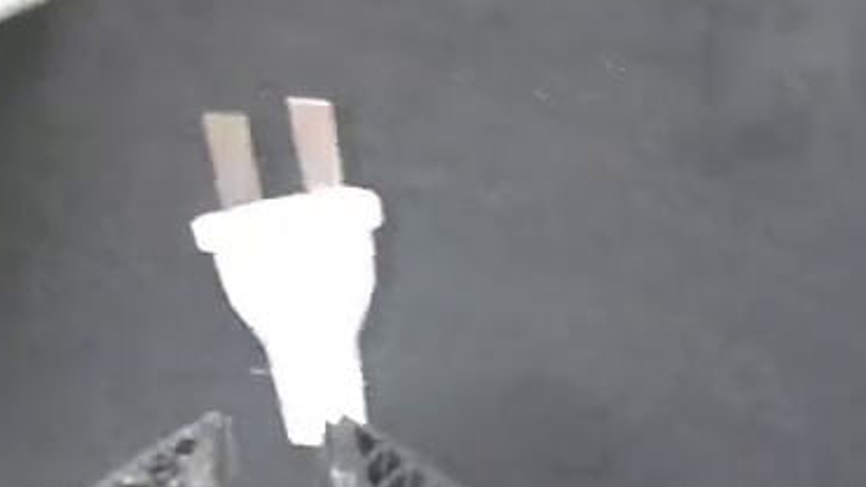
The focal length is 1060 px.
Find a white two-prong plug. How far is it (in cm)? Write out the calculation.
Location: (296, 258)
Edges: (227, 296), (379, 223)
Span in the image = √((379 − 227)² + (296 − 223)²) = 169 px
Real span ≈ 2.6 cm
Distance = focal length × real span ÷ span in the image = 1060 × 2.6 ÷ 169 = 16.3 cm
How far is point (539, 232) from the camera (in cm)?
16.9
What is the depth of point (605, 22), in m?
0.165
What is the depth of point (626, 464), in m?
0.176
